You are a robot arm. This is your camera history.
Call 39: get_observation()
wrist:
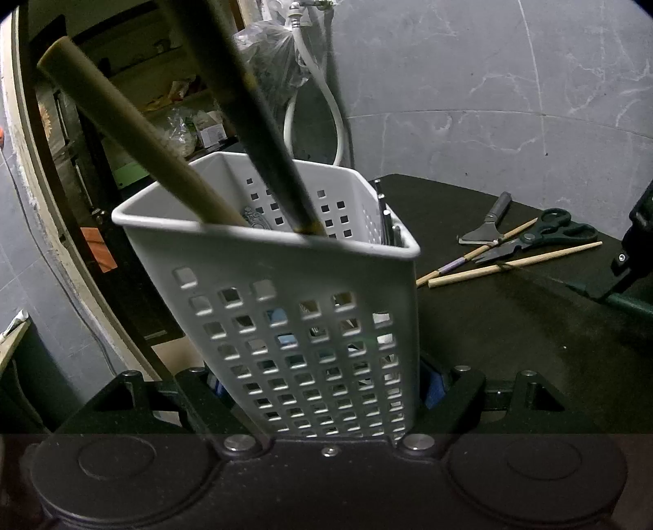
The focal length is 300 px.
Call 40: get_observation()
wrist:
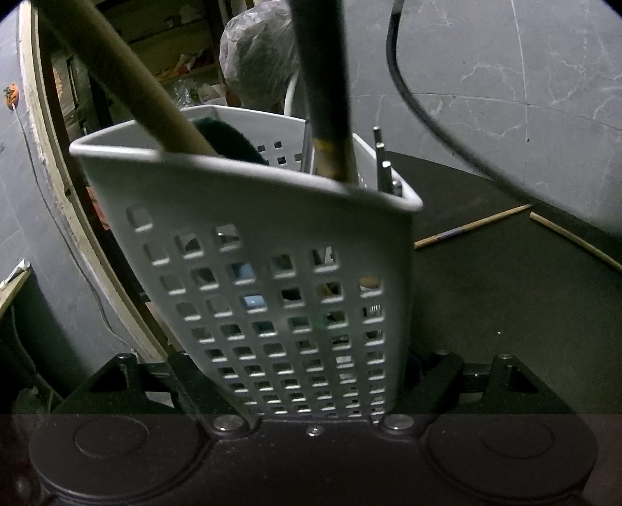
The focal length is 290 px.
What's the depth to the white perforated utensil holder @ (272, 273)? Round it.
7 cm

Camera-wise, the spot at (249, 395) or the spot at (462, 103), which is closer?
the spot at (249, 395)

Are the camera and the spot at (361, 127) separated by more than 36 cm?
yes

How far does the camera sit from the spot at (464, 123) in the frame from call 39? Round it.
43 cm

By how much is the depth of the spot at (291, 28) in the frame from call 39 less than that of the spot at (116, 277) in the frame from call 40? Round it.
29 cm

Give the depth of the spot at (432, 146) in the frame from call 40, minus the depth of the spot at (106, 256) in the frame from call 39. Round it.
-75 cm

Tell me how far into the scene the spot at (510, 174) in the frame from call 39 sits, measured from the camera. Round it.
40 cm

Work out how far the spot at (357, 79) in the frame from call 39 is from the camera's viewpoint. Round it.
61 cm

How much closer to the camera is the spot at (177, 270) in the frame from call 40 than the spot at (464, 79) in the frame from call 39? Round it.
31 cm

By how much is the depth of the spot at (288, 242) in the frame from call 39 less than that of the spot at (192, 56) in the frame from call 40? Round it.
139 cm

